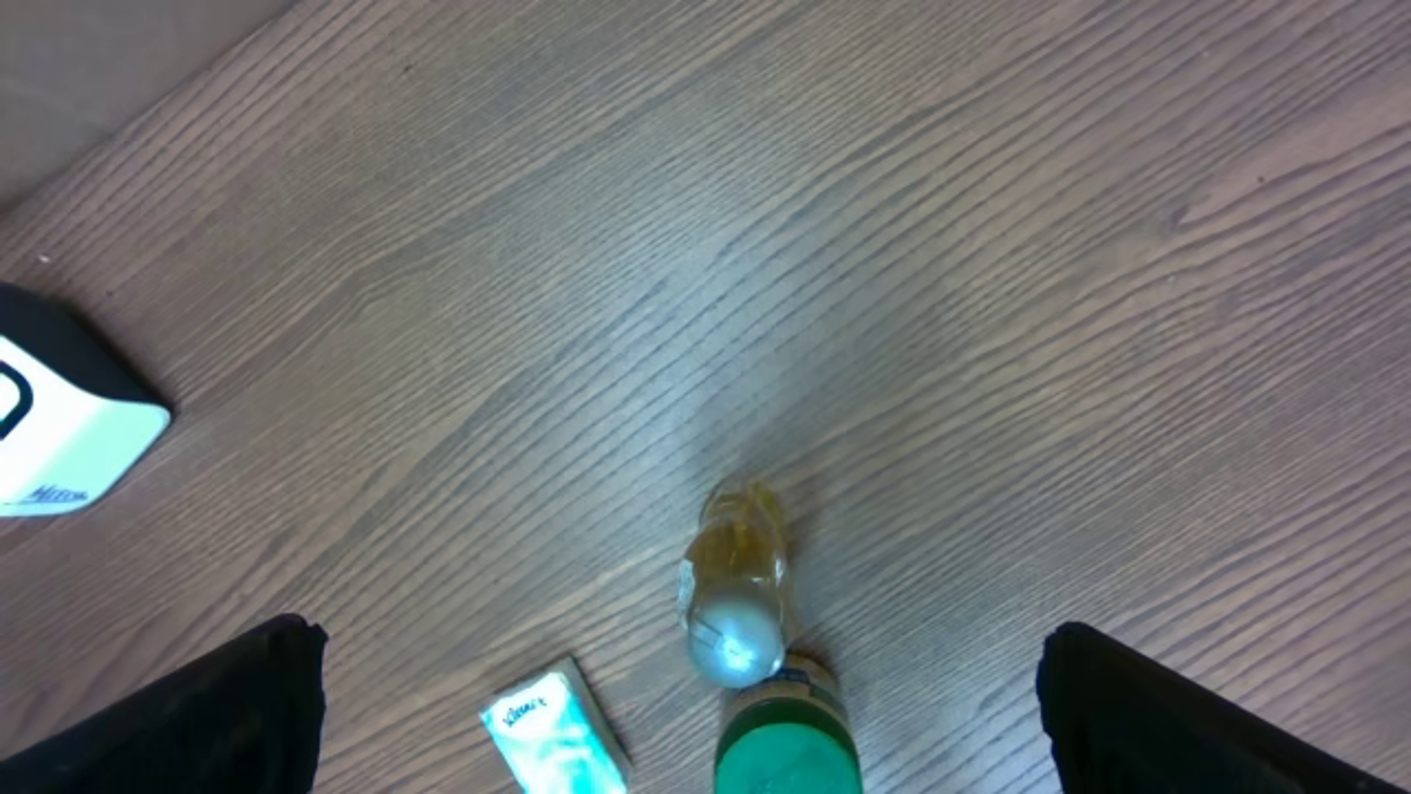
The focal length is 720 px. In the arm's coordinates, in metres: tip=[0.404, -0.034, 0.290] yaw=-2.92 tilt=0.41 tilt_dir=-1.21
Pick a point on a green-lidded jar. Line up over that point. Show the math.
Green-lidded jar: at (785, 753)
Going straight down, the gripper lands at: (733, 447)
Offset right in the picture ≈ 0.025 m
Offset up in the picture ≈ -0.124 m
Picture right, in the arm's axes = (cos(yaw), sin(yaw)) = (cos(-2.92), sin(-2.92)) = (-0.976, -0.220)
Picture up, in the arm's axes = (-sin(yaw), cos(yaw)) = (0.220, -0.976)
Move = offset right × picture right + offset up × picture up = 0.025 × (-0.976, -0.220) + (-0.124) × (0.220, -0.976) = (-0.052, 0.116) m
Goal = tip + move = (0.404, -0.034) + (-0.052, 0.116) = (0.352, 0.082) m
Length of the move = √((-0.052)² + 0.116²) = 0.127 m
Already lined up (within 0.02 m)? 0.127 ≥ 0.02, so no
